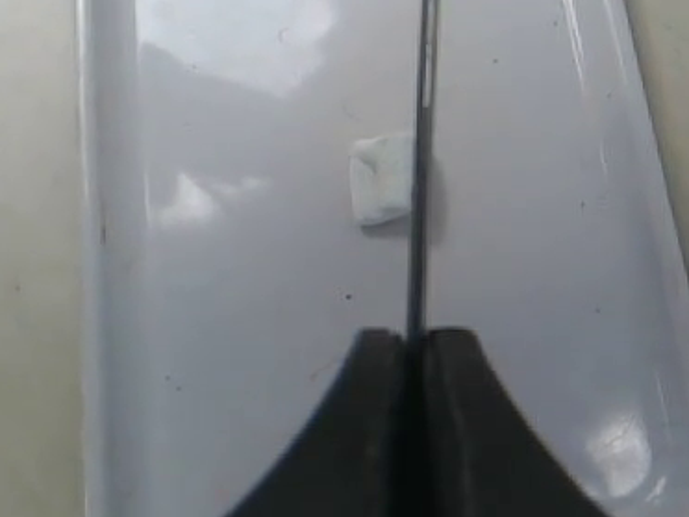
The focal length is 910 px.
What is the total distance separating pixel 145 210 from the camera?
308 millimetres

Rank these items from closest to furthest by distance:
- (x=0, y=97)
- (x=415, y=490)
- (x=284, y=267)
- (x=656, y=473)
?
1. (x=415, y=490)
2. (x=656, y=473)
3. (x=284, y=267)
4. (x=0, y=97)

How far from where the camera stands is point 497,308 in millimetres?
287

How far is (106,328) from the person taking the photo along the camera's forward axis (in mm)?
299

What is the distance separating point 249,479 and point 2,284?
10.3 cm

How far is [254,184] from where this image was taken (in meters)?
0.304

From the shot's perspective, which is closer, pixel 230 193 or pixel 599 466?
pixel 599 466

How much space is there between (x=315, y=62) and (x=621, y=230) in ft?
0.380

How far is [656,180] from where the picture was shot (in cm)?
28.4

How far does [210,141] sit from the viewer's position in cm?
30.8

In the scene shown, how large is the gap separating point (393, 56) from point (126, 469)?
0.508 feet

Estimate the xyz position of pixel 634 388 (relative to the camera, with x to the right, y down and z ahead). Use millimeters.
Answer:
(88, 40, 279)

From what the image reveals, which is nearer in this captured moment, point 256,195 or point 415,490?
point 415,490

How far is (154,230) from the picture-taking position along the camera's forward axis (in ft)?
1.006

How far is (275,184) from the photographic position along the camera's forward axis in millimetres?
303

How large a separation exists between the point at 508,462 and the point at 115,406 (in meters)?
0.228

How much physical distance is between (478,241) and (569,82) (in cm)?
6.1

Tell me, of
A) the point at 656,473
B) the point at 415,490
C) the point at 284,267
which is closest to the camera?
the point at 415,490

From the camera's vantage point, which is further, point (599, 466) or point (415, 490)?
point (599, 466)

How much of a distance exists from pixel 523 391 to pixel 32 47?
0.204 metres

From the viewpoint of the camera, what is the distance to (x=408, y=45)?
30.3 cm

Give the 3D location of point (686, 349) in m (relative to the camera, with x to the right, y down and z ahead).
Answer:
(0.104, 0.028, 0.276)

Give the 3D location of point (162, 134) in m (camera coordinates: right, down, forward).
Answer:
(-0.061, -0.042, 0.311)
